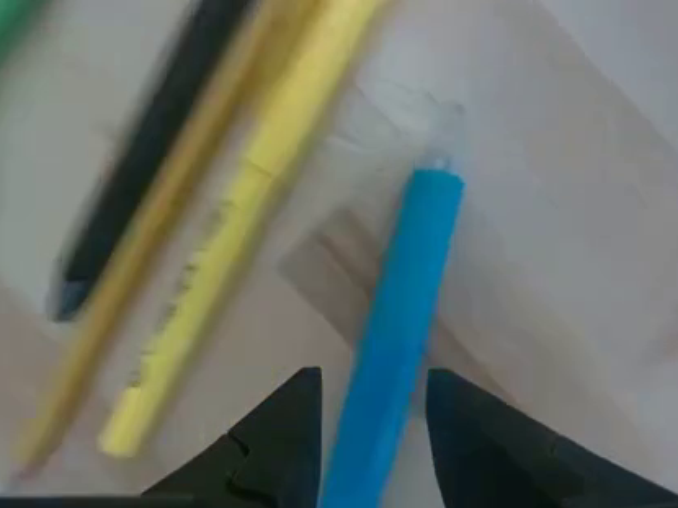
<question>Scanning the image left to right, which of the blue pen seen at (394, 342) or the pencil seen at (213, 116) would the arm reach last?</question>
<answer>the blue pen</answer>
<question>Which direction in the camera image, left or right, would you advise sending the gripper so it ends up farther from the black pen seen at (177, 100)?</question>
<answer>right</answer>
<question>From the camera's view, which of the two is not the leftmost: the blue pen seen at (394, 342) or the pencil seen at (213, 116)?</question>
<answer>the blue pen</answer>
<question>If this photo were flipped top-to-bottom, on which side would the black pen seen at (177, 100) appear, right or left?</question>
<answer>left</answer>
